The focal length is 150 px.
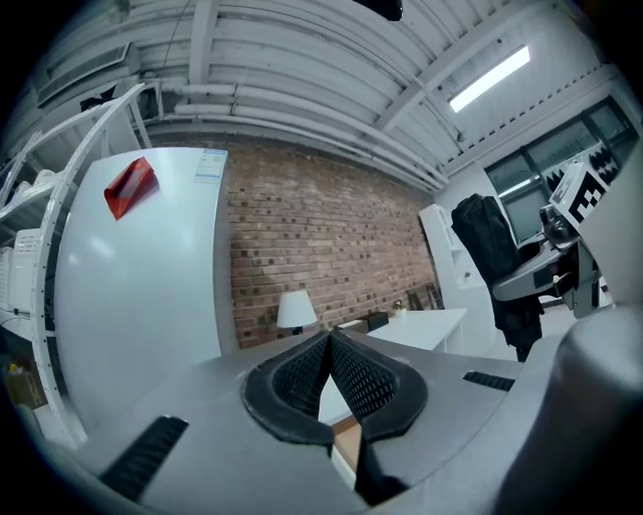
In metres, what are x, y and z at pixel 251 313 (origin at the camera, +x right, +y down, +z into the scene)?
(-0.419, 0.320, 0.792)

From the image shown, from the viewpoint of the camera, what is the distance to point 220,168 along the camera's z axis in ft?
1.08

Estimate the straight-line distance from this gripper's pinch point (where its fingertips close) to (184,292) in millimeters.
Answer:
313

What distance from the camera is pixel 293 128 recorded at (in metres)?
1.08

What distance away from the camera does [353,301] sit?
1116 millimetres

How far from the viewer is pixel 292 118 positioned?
39.33 inches

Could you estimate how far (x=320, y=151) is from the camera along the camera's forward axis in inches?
55.70

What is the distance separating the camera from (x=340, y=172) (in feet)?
4.73

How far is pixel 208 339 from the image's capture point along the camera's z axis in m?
0.23

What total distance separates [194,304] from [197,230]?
15.6 centimetres

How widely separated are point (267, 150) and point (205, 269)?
1.31m

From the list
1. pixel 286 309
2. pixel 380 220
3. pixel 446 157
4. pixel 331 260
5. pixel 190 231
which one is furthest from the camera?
pixel 446 157

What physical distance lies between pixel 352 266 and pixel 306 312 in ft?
1.94

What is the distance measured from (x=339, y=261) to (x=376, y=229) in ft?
1.89

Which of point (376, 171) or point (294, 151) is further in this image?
point (376, 171)

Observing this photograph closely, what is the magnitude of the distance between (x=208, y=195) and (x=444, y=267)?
223.9 centimetres

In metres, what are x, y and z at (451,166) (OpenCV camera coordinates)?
(2.342, -1.688, 2.094)

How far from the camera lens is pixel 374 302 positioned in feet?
3.96

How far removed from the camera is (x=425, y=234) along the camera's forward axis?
1935 mm

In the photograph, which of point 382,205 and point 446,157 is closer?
point 382,205

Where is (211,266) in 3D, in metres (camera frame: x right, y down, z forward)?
(-0.238, 0.018, 0.276)

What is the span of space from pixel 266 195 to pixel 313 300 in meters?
0.81

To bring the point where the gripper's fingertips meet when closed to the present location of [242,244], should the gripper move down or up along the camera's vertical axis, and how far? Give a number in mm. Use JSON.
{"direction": "up", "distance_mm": 129}

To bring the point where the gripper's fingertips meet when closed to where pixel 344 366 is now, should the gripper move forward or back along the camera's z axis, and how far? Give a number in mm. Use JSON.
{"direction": "back", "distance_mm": 26}

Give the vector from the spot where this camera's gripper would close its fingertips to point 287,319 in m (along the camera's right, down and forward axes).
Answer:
(-0.188, 0.246, 0.583)

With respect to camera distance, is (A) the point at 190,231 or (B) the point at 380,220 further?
(B) the point at 380,220

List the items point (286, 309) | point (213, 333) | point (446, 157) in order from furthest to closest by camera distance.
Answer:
point (446, 157) > point (286, 309) > point (213, 333)
